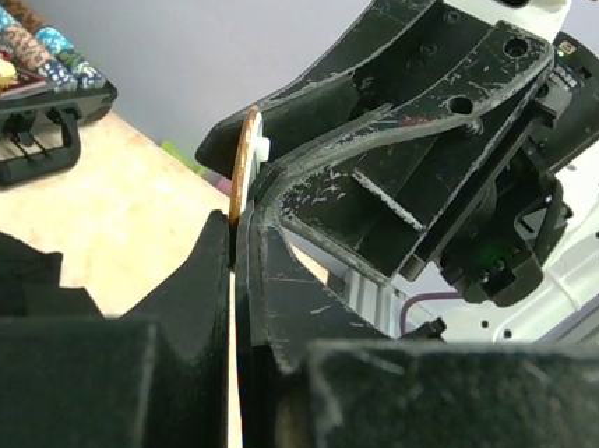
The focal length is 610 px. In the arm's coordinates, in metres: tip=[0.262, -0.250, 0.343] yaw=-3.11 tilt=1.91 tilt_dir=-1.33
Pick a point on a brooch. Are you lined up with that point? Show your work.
Brooch: pixel (249, 159)
Spot straight below the gripper: below the image
Error right in the image ≈ -0.004 m
Error up in the image ≈ 0.015 m
Image right, in the arm's axes = (cos(yaw), sin(yaw)) = (cos(-3.11), sin(-3.11)) = (-1.000, -0.032)
Image up, in the arm's axes = (-sin(yaw), cos(yaw)) = (0.032, -1.000)
Move = error right × image right + error up × image up = -0.004 × (-1.000, -0.032) + 0.015 × (0.032, -1.000) = (0.004, -0.015) m
Target = tip + move = (0.262, -0.250) + (0.004, -0.015) = (0.266, -0.265) m
Length of the move = √(0.004² + (-0.015)²) = 0.016 m
Lined up (within 0.02 m)? 0.016 < 0.02, so yes
